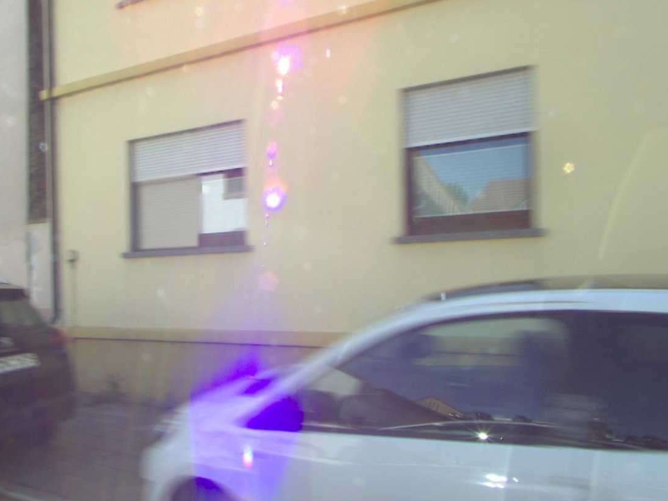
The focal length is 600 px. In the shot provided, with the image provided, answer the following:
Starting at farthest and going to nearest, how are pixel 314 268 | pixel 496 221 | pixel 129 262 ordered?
pixel 129 262 → pixel 314 268 → pixel 496 221

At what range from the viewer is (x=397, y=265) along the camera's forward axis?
5.96 meters

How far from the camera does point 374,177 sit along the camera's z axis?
19.9ft

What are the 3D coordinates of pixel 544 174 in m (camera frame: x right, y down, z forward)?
(1.76, -0.61, 5.46)

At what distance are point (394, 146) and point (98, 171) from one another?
3.96 metres

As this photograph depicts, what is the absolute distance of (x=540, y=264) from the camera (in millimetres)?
5455

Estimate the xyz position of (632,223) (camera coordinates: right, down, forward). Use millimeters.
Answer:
(2350, -195, 5193)

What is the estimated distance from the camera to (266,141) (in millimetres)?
6594

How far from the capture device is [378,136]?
6.08 metres

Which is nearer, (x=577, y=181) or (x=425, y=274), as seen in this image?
(x=577, y=181)

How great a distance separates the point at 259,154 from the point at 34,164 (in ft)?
13.0

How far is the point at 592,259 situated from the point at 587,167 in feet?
2.39

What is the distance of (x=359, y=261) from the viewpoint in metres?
6.12

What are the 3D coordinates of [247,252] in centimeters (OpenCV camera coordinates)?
(-97, 2, 666)

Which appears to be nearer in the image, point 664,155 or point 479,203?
point 664,155

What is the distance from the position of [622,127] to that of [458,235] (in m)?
1.50

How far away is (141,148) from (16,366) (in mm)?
3728

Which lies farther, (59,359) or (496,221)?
(496,221)

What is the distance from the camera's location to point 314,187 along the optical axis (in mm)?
6337

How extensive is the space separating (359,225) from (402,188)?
548 millimetres

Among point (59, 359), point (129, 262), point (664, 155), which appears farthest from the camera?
point (129, 262)

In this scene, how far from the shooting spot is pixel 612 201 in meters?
5.24

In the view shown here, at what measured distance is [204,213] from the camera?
23.5ft
